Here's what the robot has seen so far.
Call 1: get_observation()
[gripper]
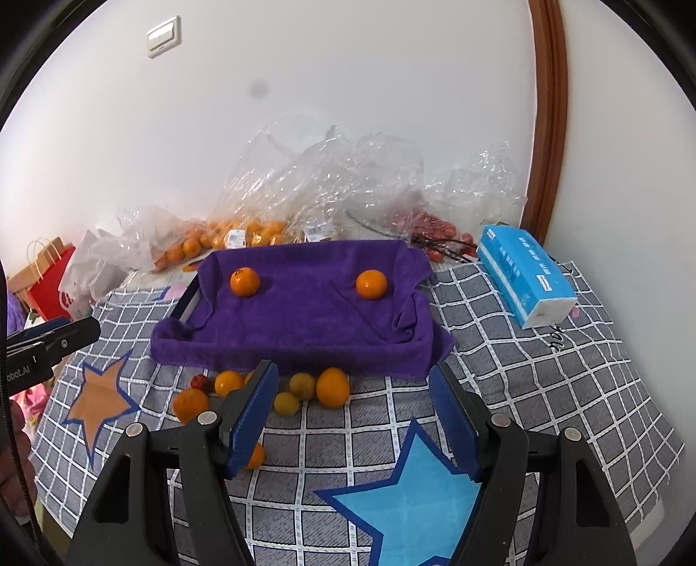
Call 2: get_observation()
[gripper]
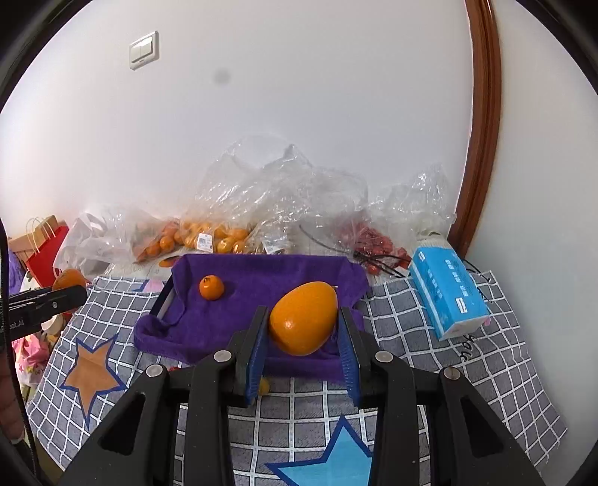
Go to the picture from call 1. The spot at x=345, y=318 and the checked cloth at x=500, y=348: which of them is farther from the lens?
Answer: The spot at x=345, y=318
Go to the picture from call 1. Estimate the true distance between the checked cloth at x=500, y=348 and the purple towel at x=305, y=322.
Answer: 23.4 cm
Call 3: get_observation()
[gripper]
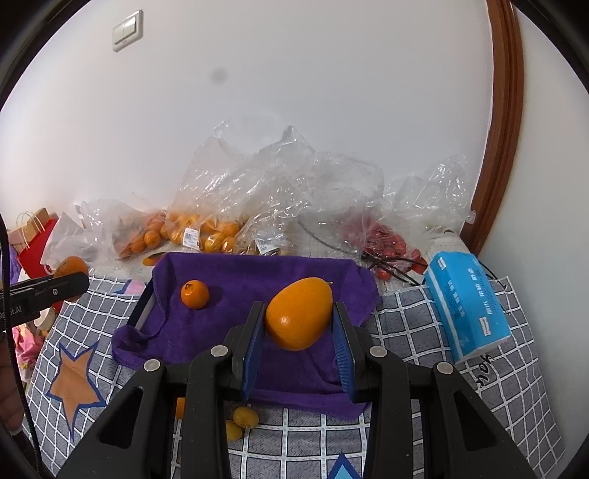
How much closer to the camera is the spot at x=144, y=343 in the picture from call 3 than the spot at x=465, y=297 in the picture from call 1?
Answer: 8.5 cm
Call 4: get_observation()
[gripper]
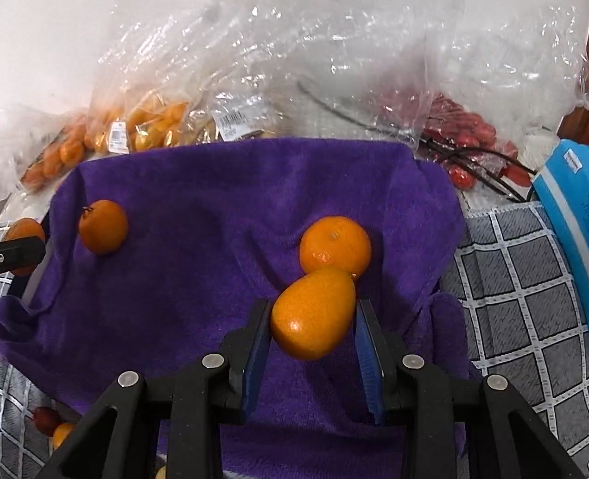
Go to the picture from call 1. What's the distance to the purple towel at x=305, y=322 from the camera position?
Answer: 32.4 cm
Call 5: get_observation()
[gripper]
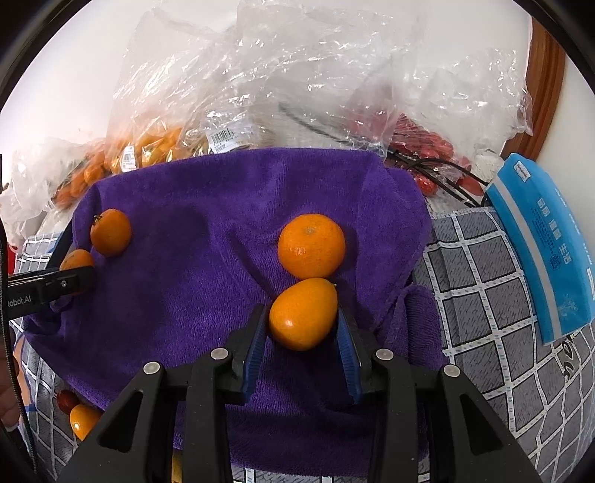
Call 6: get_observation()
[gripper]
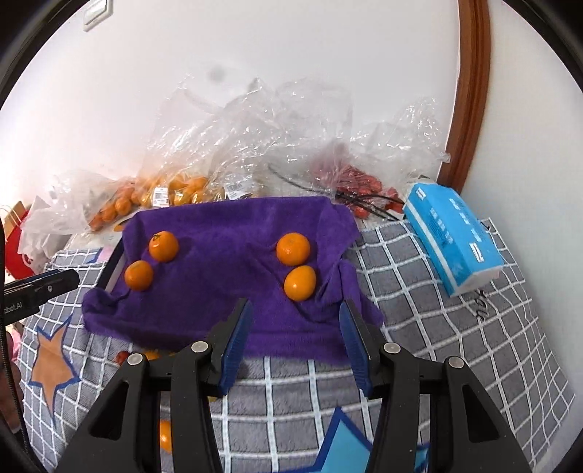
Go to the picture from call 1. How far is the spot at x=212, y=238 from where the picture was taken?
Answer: 48.9 cm
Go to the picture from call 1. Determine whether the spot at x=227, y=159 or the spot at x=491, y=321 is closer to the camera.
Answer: The spot at x=491, y=321
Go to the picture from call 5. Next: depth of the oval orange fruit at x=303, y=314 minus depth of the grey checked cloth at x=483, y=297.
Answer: -2.2 cm
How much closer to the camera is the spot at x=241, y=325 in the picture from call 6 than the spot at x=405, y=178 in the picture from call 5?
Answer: 6.3 cm
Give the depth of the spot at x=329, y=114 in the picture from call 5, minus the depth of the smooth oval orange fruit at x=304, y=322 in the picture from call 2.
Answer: 7.5 cm
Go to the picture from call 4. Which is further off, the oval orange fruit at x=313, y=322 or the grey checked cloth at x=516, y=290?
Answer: The grey checked cloth
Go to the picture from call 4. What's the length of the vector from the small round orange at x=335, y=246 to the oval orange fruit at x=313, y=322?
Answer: 5.9 cm
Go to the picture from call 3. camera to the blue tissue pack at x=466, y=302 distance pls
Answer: 22.5 cm
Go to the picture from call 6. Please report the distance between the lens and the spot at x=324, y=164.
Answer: 29.4 cm
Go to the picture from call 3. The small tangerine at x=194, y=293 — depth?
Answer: 29.6 cm
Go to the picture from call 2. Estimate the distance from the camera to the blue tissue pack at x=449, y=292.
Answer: 28.9 cm
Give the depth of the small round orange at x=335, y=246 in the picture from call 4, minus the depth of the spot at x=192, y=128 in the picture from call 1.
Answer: -25.1 cm
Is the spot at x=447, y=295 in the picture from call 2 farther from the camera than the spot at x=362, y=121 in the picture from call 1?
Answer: No
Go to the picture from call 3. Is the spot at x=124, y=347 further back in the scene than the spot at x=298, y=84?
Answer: No
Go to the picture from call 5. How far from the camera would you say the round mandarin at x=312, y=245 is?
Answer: 12.5 cm
